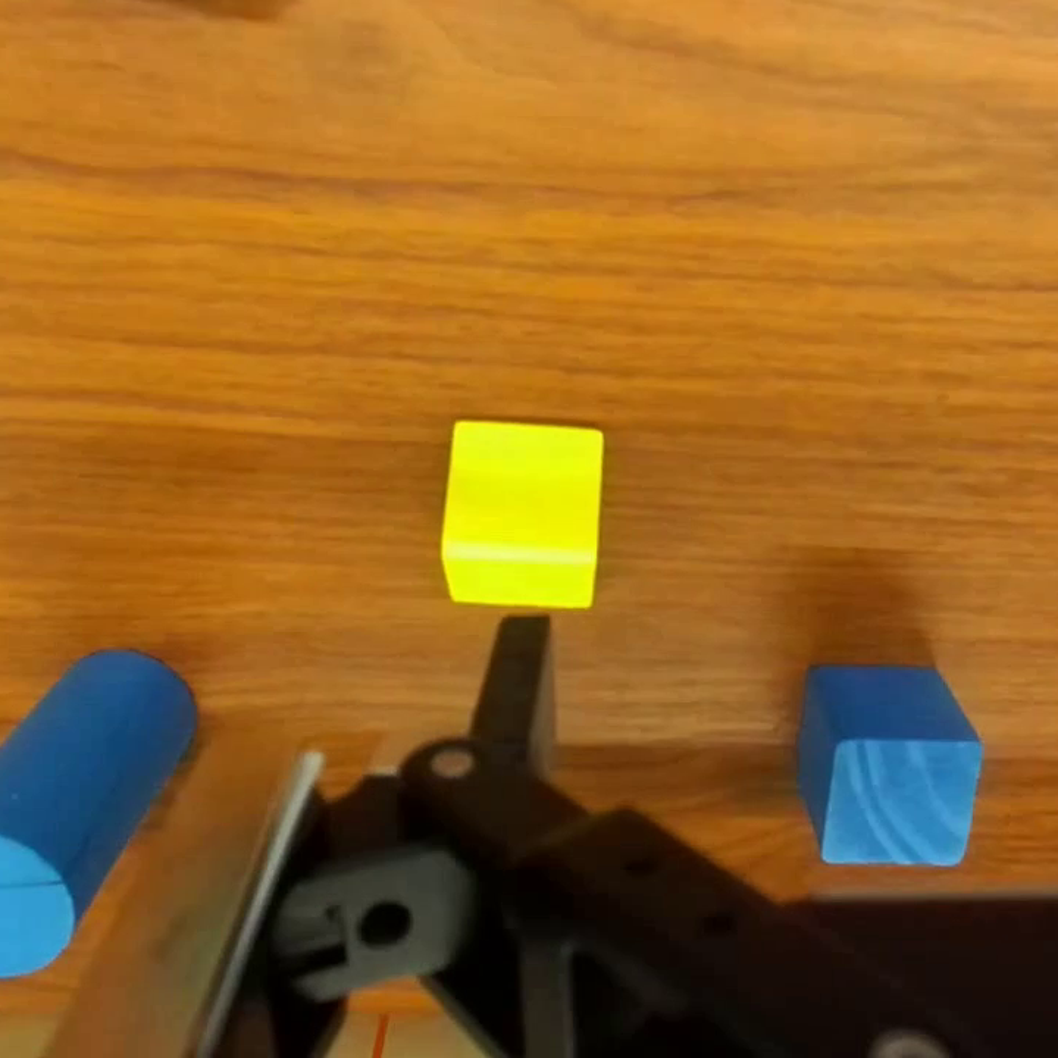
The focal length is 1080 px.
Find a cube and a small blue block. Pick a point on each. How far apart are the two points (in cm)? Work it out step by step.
Cube: pixel (520, 538), depth: about 20.2 cm
Small blue block: pixel (885, 732), depth: about 21.2 cm
Offset across the image: about 8.0 cm
Depth offset = 21.2 - 20.2 = 1.0 cm
Straight-line distance = sqrt(offset across the image^2 + depth offset^2) = sqrt(8.0^2 + 1.0^2) = 8.1 cm
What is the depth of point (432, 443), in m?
0.215
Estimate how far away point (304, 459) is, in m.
0.214
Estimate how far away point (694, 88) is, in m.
0.193
